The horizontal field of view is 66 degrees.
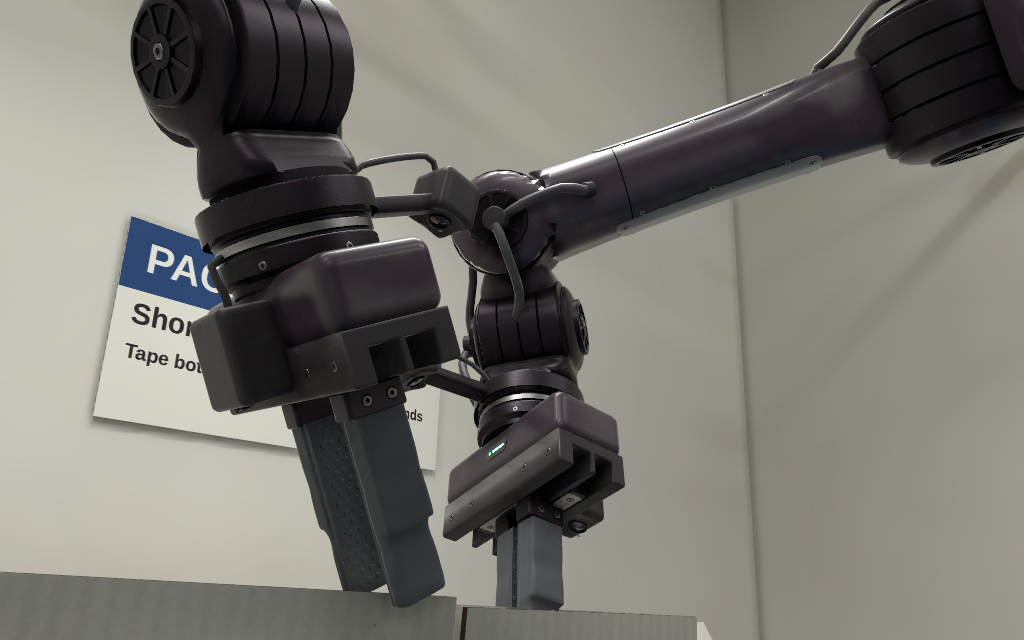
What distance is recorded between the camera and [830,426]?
1.72 m

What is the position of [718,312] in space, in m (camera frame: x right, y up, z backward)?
(0.478, 0.017, -1.832)

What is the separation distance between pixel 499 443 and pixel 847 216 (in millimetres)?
1591

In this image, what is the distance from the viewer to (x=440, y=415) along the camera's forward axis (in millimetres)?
1071

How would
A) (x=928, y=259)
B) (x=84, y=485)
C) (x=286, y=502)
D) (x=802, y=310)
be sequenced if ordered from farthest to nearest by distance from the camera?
(x=802, y=310) > (x=928, y=259) > (x=286, y=502) > (x=84, y=485)

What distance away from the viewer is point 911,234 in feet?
5.62

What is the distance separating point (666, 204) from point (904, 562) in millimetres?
1380

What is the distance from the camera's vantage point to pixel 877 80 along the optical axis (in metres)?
0.46

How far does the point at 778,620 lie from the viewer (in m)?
1.69

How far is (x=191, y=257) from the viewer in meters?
0.82

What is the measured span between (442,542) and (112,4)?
726 mm

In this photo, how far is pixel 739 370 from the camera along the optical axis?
186.8 cm

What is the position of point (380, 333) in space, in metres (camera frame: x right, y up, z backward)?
(-0.045, -0.005, -0.270)

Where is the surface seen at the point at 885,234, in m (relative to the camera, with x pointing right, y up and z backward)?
(0.826, 0.189, -1.749)

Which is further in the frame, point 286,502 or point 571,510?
point 286,502

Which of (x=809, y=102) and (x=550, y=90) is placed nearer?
(x=809, y=102)

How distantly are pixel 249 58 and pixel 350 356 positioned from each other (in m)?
0.11

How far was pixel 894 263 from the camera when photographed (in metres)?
1.72

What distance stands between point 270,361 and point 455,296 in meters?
0.85

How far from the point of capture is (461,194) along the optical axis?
0.37 m

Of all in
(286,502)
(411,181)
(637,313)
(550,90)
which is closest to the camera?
(286,502)

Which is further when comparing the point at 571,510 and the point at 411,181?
the point at 411,181

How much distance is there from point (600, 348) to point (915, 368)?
2.354ft
